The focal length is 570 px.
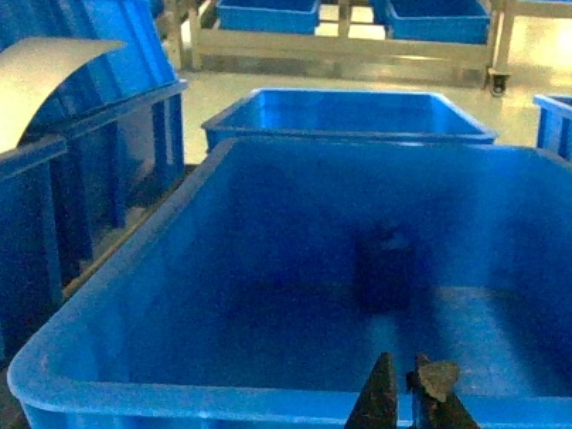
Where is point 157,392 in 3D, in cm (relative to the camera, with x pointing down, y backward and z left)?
(5.4, -17.6, 3.8)

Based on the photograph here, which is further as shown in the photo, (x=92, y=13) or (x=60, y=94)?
(x=92, y=13)

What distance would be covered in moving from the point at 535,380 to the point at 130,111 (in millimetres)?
565

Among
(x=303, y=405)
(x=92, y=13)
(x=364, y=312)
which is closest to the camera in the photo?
(x=303, y=405)

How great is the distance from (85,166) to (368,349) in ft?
1.215

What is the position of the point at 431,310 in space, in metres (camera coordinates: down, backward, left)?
(0.096, -0.556, -0.145)

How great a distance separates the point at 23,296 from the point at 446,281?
0.401 m

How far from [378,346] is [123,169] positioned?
0.426m

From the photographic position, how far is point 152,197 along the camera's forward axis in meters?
0.884

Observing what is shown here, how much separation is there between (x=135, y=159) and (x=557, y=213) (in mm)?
557

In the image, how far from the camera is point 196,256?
40.1cm

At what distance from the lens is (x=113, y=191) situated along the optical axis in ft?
2.414

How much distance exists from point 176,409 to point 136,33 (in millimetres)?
781

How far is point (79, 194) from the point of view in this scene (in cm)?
61.9

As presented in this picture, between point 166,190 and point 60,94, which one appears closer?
point 60,94

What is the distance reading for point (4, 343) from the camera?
0.473 meters

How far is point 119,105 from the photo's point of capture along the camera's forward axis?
718mm

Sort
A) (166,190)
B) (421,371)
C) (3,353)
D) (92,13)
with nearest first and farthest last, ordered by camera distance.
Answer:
(421,371) → (3,353) → (92,13) → (166,190)

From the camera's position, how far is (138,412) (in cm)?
16.9

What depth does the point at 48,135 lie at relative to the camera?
567 mm

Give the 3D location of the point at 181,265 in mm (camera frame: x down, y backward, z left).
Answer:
(31, -358, 62)

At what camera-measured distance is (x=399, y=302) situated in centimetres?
55.8

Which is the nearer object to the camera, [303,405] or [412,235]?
[303,405]
